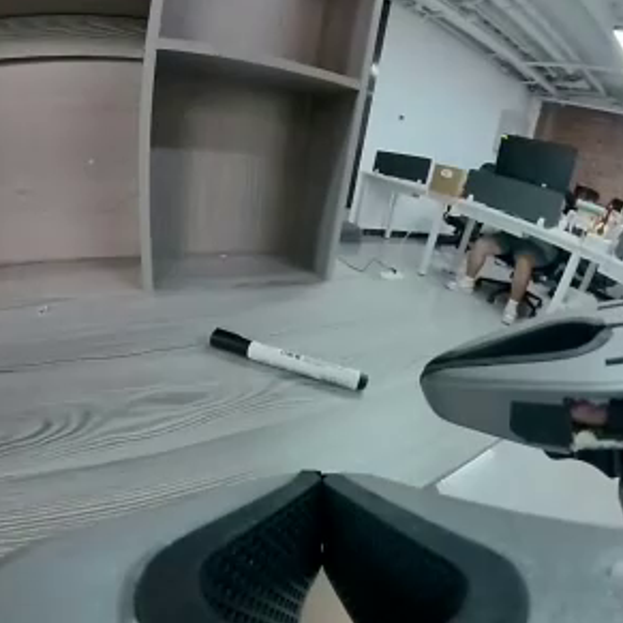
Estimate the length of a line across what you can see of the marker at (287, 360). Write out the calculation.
Physical size ≈ 14.7 cm
Edge pixels: (210, 336), (365, 385)
Apparent size = √((365 - 210)² + (385 - 336)²) = 163 px
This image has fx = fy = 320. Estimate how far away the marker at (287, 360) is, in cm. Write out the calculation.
Distance = focal length × physical size / apparent size = 320 × 14.7 / 163 = 28.9 cm
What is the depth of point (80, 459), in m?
0.17
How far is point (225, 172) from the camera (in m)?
0.46
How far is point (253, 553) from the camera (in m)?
0.07
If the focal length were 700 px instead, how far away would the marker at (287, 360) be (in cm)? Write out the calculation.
Distance = focal length × physical size / apparent size = 700 × 14.7 / 163 = 63.1 cm
